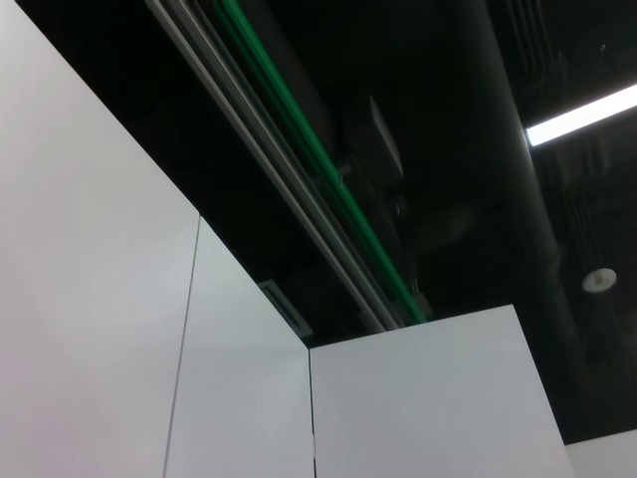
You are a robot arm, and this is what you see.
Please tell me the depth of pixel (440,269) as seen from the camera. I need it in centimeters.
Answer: 369.2
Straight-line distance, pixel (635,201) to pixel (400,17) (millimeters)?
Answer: 2049
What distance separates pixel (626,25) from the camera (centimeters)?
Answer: 271.5
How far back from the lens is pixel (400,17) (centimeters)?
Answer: 252.3
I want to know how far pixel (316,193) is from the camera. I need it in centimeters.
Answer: 275.2
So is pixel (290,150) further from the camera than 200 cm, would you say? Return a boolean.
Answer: True
